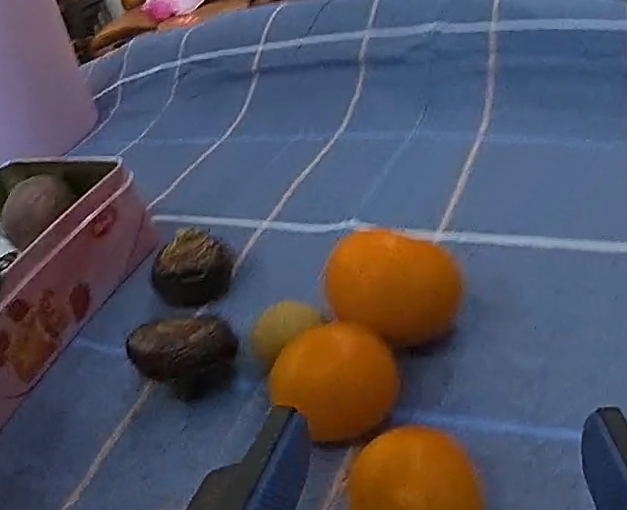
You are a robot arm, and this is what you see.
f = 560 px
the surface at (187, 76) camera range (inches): 18
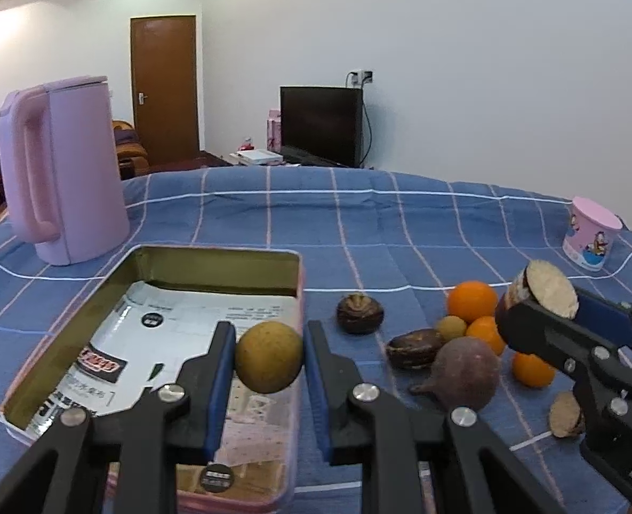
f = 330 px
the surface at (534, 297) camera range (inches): 4
